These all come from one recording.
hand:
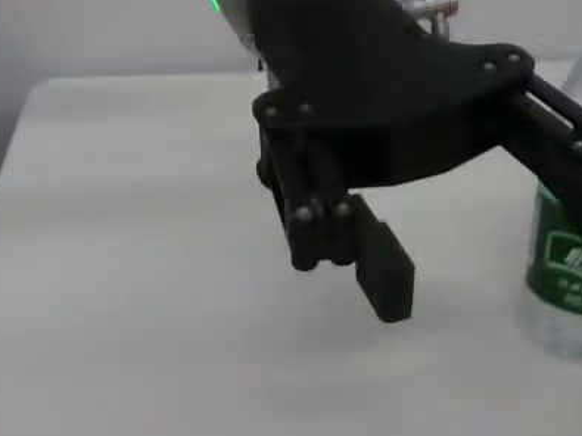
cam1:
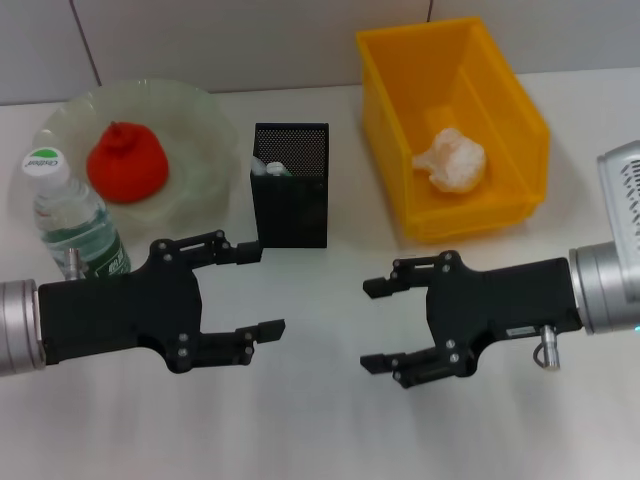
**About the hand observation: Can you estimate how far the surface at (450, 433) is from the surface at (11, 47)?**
549 mm

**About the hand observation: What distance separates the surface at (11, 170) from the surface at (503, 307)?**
346 mm

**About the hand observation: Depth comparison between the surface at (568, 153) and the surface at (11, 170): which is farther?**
the surface at (11, 170)

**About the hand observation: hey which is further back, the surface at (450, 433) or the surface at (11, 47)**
the surface at (11, 47)

